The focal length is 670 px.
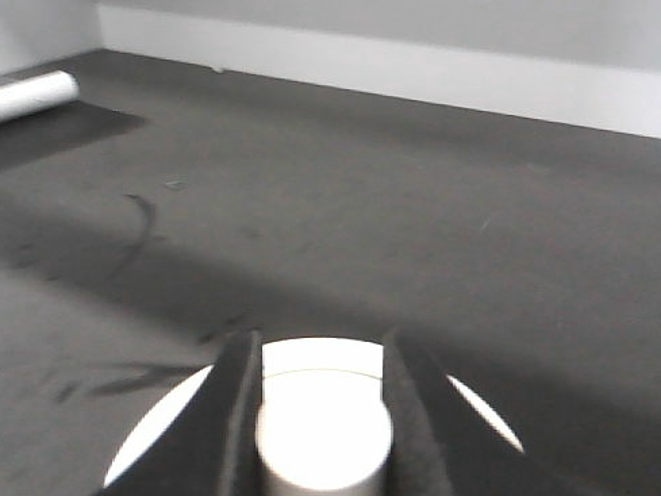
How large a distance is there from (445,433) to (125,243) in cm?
48.7

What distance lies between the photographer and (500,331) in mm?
414

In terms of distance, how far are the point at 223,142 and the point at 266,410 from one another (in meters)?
0.656

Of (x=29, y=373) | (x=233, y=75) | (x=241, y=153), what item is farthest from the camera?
(x=233, y=75)

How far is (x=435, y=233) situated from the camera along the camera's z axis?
52.7 cm

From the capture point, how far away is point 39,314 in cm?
45.5

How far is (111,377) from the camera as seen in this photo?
39.9cm

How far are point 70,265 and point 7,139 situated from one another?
12.44 inches

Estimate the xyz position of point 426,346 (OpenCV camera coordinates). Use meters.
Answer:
(0.057, 0.058, 0.402)

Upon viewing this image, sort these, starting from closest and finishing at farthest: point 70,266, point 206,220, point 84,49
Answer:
point 70,266, point 206,220, point 84,49

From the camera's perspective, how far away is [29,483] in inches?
13.08

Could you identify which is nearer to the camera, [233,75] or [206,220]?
[206,220]

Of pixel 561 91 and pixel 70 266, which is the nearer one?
pixel 70 266

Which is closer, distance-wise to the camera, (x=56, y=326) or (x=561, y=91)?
(x=56, y=326)

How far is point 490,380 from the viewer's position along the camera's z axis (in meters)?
0.374

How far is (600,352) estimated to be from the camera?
0.428 metres

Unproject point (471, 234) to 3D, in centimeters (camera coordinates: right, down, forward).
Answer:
(11.0, -1.1, 52.4)

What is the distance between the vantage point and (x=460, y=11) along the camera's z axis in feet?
2.634

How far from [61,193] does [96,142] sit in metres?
0.133

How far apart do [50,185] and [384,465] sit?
0.610 meters

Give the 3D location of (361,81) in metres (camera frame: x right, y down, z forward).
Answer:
(0.043, -0.231, 0.914)

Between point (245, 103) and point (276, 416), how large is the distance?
79.2cm

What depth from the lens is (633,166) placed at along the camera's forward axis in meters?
0.635
